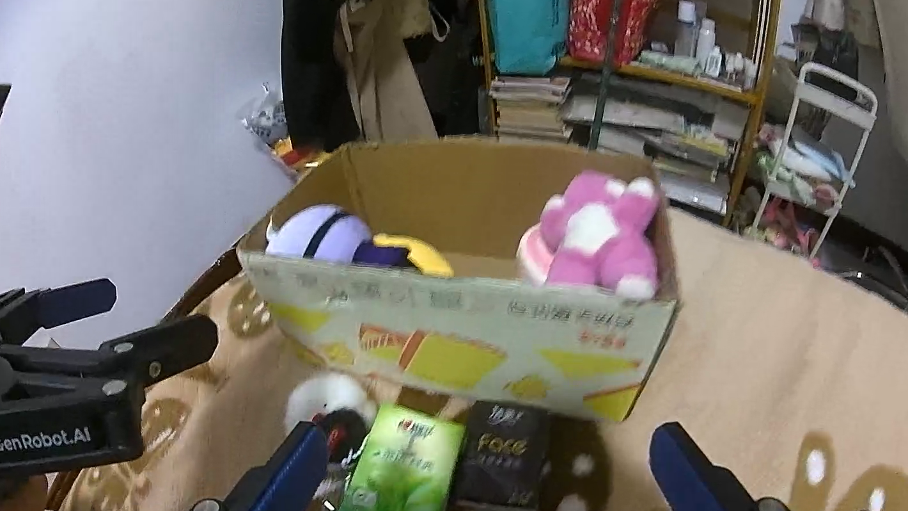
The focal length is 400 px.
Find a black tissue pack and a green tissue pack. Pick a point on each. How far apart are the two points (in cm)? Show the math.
Black tissue pack: pixel (504, 454), depth ≈ 21.4 cm
Green tissue pack: pixel (401, 474), depth ≈ 19.6 cm
Offset across the image ≈ 5.6 cm
Depth offset = 21.4 − 19.6 = 1.8 cm
Straight-line distance = √(offset across the image² + depth offset²) = √(5.6² + 1.8²) = 5.9 cm
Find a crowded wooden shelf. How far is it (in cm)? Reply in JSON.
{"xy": [756, 48], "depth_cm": 66.1}
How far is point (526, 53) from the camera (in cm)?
77.4
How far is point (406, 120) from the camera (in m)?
0.95
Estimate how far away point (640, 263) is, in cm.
18.6
